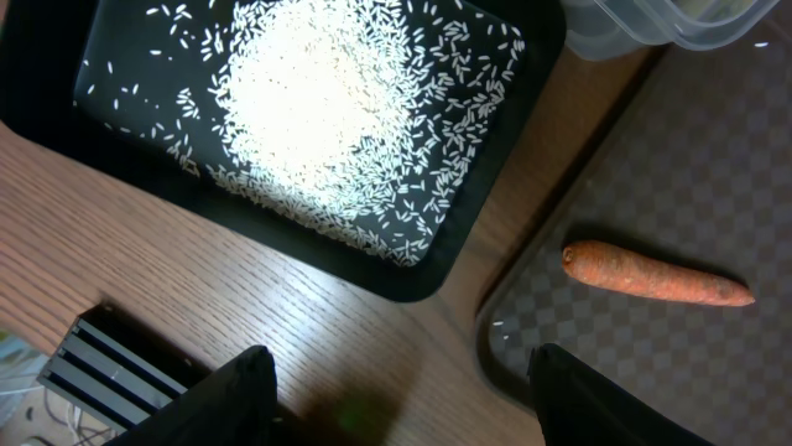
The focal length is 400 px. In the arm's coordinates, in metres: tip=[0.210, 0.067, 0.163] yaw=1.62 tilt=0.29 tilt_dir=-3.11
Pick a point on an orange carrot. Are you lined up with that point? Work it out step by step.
Orange carrot: at (603, 265)
Spot straight below the gripper: (396, 231)
Offset right in the image: about 0.124 m
Offset up in the image: about -0.014 m
Image right, in the arm's axes = (cos(yaw), sin(yaw)) = (cos(1.62), sin(1.62)) = (-0.049, 0.999)
Image up, in the arm's axes = (-sin(yaw), cos(yaw)) = (-0.999, -0.049)
Move = offset right * image right + offset up * image up = 0.124 * (-0.049, 0.999) + (-0.014) * (-0.999, -0.049) = (0.008, 0.125) m
Target = tip + move = (0.210, 0.067) + (0.008, 0.125) = (0.218, 0.192) m
Length of the move = sqrt(0.008^2 + 0.125^2) = 0.125 m
Lined up (within 0.02 m)? 0.125 >= 0.02, so no
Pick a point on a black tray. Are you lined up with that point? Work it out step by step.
Black tray: at (47, 24)
Spot straight below the gripper: (396, 231)
Offset right in the image: about -0.197 m
Offset up in the image: about 0.120 m
Image right, in the arm's axes = (cos(yaw), sin(yaw)) = (cos(1.62), sin(1.62)) = (-0.049, 0.999)
Image up, in the arm's axes = (-sin(yaw), cos(yaw)) = (-0.999, -0.049)
Move = offset right * image right + offset up * image up = -0.197 * (-0.049, 0.999) + 0.120 * (-0.999, -0.049) = (-0.110, -0.203) m
Target = tip + move = (0.210, 0.067) + (-0.110, -0.203) = (0.100, -0.136) m
Length of the move = sqrt((-0.110)^2 + (-0.203)^2) = 0.231 m
Lined up (within 0.02 m)? 0.231 >= 0.02, so no
